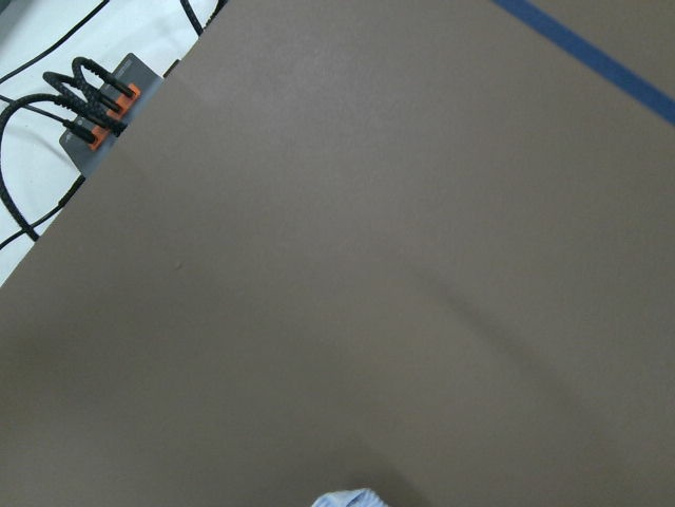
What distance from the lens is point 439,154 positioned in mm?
246

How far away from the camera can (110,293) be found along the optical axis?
27.2 centimetres

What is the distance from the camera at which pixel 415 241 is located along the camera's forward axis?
0.244 m

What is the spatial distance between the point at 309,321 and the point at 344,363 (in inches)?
1.09

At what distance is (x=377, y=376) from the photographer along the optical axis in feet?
0.787

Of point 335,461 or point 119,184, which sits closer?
point 335,461

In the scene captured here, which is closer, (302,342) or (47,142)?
(302,342)

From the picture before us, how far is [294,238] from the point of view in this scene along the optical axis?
0.256 meters

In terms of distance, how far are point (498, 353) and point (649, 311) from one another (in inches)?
2.73

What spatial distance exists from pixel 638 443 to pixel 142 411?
242mm

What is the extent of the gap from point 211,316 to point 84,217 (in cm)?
9.7

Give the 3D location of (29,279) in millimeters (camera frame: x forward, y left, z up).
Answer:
(282, 180, -16)

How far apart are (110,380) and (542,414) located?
22.2 centimetres

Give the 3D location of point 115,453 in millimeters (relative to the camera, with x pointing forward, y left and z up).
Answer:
(261, 120, -108)

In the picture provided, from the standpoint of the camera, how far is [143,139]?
10.96 inches

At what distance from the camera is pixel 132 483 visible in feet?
0.845

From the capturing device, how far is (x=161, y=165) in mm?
275

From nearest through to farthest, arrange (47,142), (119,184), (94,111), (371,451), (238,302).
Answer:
1. (371,451)
2. (238,302)
3. (119,184)
4. (94,111)
5. (47,142)

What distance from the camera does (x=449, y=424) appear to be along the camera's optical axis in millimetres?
231

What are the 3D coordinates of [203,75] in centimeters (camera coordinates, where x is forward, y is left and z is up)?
(27.6, 7.7, 10.0)

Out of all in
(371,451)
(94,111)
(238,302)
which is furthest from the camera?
(94,111)

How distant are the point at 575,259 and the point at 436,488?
12.6cm

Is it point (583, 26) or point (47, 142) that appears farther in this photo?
point (47, 142)
